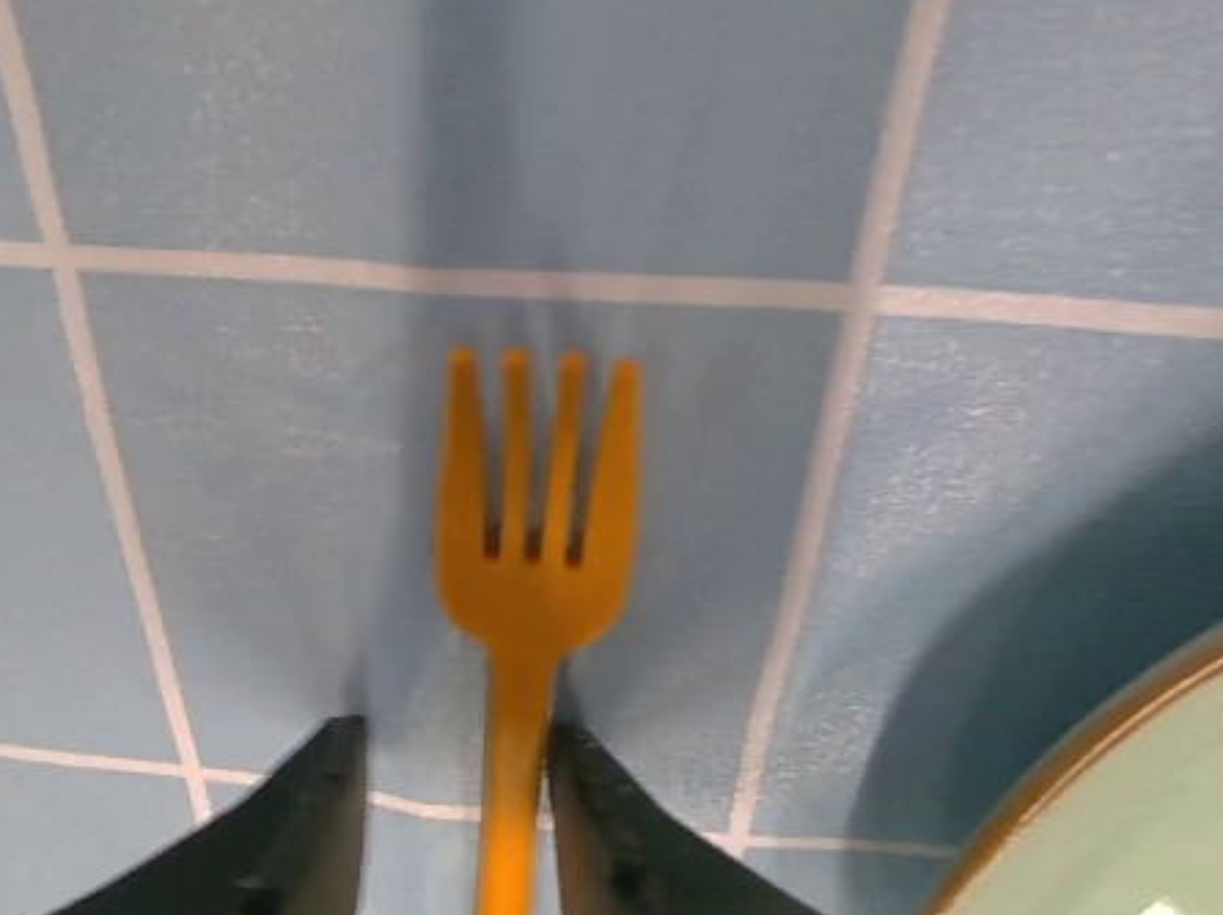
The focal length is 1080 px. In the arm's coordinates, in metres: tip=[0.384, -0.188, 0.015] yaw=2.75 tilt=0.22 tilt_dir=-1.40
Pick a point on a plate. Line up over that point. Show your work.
Plate: at (1188, 820)
Where the gripper would land: (462, 738)
Offset right in the picture ≈ 0.088 m
Offset up in the picture ≈ 0.012 m (as if seen from straight overhead; perspective puts the point's pixel below the landing spot)
Picture right, in the arm's axes = (cos(yaw), sin(yaw)) = (cos(2.75), sin(2.75)) = (-0.924, 0.382)
Picture up, in the arm's axes = (-sin(yaw), cos(yaw)) = (-0.382, -0.924)
Move = offset right · picture right + offset up · picture up = 0.088 · (-0.924, 0.382) + 0.012 · (-0.382, -0.924) = (-0.086, 0.023) m
Target = tip + move = (0.384, -0.188) + (-0.086, 0.023) = (0.298, -0.165) m
Length of the move = √((-0.086)² + 0.023²) = 0.089 m
Lined up before the move (within 0.02 m)? 0.089 ≥ 0.02, so no
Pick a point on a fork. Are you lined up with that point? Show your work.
Fork: at (534, 594)
Where the gripper would land: (462, 738)
Offset right in the picture ≈ 0.009 m
Offset up in the picture ≈ 0.030 m
Picture right, in the arm's axes = (cos(yaw), sin(yaw)) = (cos(2.75), sin(2.75)) = (-0.924, 0.382)
Picture up, in the arm's axes = (-sin(yaw), cos(yaw)) = (-0.382, -0.924)
Move = offset right · picture right + offset up · picture up = 0.009 · (-0.924, 0.382) + 0.030 · (-0.382, -0.924) = (-0.020, -0.024) m
Target = tip + move = (0.384, -0.188) + (-0.020, -0.024) = (0.364, -0.212) m
Length of the move = √((-0.020)² + (-0.024)²) = 0.031 m
Lined up (within 0.02 m)? 0.031 ≥ 0.02, so no
